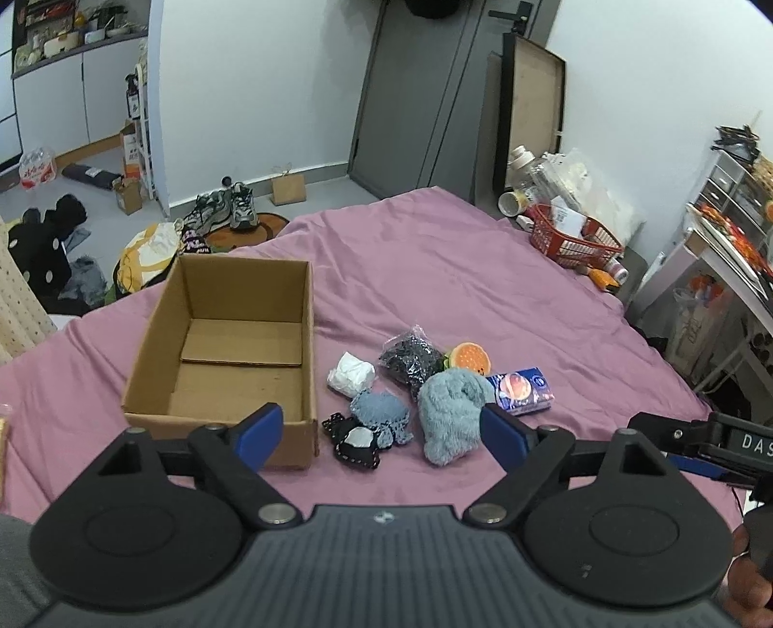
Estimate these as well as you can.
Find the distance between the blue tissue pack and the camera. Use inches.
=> ~14.1 in.
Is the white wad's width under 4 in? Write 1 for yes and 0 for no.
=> 1
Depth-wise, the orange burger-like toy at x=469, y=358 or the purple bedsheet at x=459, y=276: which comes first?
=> The orange burger-like toy.
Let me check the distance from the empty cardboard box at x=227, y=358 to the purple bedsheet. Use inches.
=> ~13.4 in.
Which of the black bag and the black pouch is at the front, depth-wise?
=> The black pouch.
